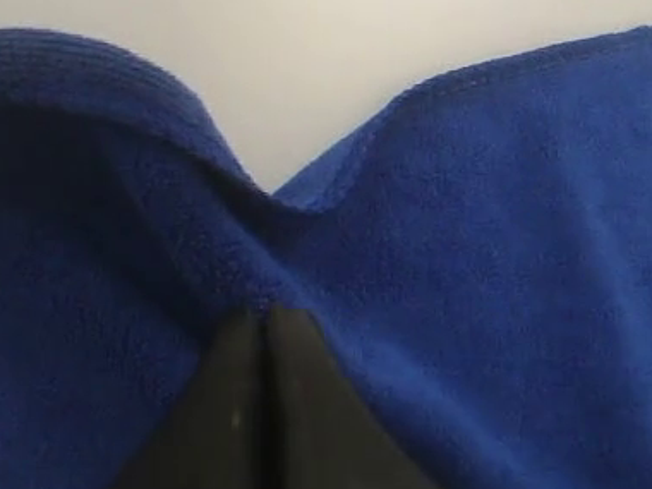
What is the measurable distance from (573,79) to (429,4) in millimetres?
46

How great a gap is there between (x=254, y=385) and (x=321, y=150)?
115mm

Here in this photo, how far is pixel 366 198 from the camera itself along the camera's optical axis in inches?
7.74

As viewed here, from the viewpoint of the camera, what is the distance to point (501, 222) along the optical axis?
213 millimetres

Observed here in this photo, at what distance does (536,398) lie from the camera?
0.660ft

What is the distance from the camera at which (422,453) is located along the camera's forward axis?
179 mm

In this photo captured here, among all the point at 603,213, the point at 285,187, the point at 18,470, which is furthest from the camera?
the point at 603,213

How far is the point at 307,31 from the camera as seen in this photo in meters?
0.212

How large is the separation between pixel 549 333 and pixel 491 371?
2.0cm

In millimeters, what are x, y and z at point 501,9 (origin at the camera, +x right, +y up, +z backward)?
(50, 67, -241)

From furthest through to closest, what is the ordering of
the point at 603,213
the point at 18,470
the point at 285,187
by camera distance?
the point at 603,213
the point at 285,187
the point at 18,470

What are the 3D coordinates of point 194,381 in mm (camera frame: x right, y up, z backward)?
(-15, -15, -96)

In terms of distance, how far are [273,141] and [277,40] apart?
28 mm

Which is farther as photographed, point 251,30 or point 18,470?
point 251,30

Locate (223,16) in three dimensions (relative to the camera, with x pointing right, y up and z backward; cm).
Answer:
(-2.5, 5.6, -20.4)

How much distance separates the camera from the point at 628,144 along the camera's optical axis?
241 millimetres

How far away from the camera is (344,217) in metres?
0.192

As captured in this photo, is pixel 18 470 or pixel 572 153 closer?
pixel 18 470

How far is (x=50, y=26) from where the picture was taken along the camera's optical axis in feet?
0.604

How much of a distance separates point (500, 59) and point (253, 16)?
0.228 ft

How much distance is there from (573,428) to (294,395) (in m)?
0.127

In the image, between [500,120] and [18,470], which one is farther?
[500,120]

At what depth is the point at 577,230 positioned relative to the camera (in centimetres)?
22.0
